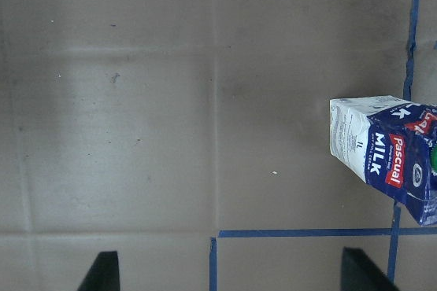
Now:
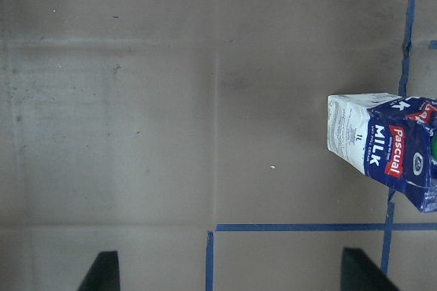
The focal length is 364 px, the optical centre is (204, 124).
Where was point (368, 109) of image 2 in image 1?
[368, 116]
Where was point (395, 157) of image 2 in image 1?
[396, 166]
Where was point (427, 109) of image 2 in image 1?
[427, 118]
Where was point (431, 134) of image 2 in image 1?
[430, 145]
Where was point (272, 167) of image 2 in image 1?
[274, 172]
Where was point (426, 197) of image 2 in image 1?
[425, 210]
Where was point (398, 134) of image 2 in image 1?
[398, 142]
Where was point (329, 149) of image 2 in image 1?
[332, 153]
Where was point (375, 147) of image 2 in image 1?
[375, 155]
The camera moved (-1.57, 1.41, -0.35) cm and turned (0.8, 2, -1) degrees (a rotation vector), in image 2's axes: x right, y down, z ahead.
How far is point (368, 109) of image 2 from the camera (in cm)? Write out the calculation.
Same point in image 1: (368, 116)
Lens distortion: small
With the camera's turn undone = (368, 116) rotated by (-0.8, -2, 1) degrees = (353, 124)
Disparity in x = 353 - 368 = -15 px
Pixels from centre = 353 - 204 = 149 px
Depth = (focal length * move right - pixels from centre * move ahead) / disparity = (364 * (-1.57) - 149 * (-0.35)) / (-15) = (-571.48 - (-52.15)) / (-15) = -519.33 / (-15) = 34.6 cm
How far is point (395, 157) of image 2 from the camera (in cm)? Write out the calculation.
Same point in image 1: (396, 166)
Lens distortion: small
With the camera's turn undone = (396, 166) rotated by (-0.8, -2, 1) degrees = (380, 174)
Disparity in y = 174 - 157 = 17 px
Pixels from centre = 174 - 124 = 50 px
Depth = (focal length * move down - pixels from centre * move ahead) / disparity = (364 * 1.41 - 50 * (-0.35)) / 17 = (513.24 - (-17.5)) / 17 = 530.74 / 17 = 31.2 cm
